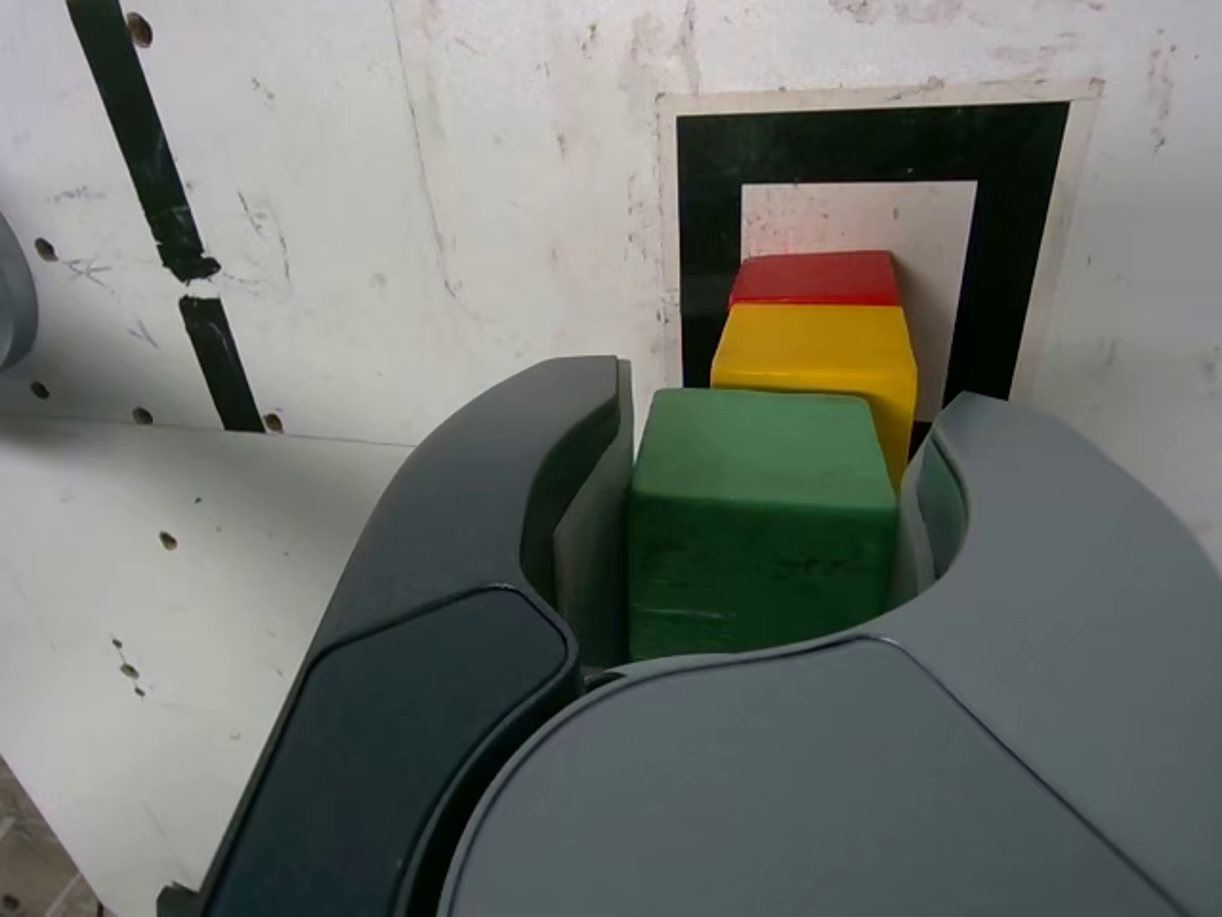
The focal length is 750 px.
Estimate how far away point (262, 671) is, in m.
0.38
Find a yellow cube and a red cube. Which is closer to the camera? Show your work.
Yellow cube: at (814, 358), depth ≈ 15.1 cm
Red cube: at (814, 277), depth ≈ 19.1 cm
Depths: 15.1 < 19.1
Closer to the camera: yellow cube
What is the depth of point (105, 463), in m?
0.33
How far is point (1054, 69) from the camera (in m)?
0.17
